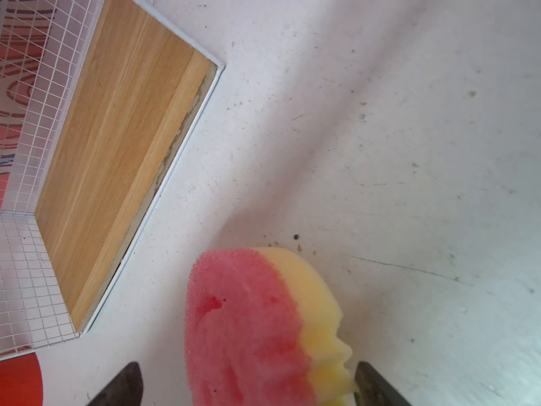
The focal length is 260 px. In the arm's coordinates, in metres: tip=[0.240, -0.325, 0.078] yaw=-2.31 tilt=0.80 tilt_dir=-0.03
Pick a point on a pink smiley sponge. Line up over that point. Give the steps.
Pink smiley sponge: at (271, 383)
Spot straight below the gripper: (246, 381)
Error right in the image ≈ 0.011 m
Error up in the image ≈ 0.002 m
Image right, in the arm's axes = (cos(yaw), sin(yaw)) = (cos(-2.31), sin(-2.31)) = (-0.674, -0.739)
Image up, in the arm's axes = (-sin(yaw), cos(yaw)) = (0.739, -0.674)
Move = error right * image right + error up * image up = 0.011 * (-0.674, -0.739) + 0.002 * (0.739, -0.674) = (-0.006, -0.009) m
Target = tip + move = (0.240, -0.325) + (-0.006, -0.009) = (0.234, -0.334) m
Distance to move = sqrt((-0.006)^2 + (-0.009)^2) = 0.011 m
Already lined up (within 0.02 m)? 0.011 < 0.02, so yes
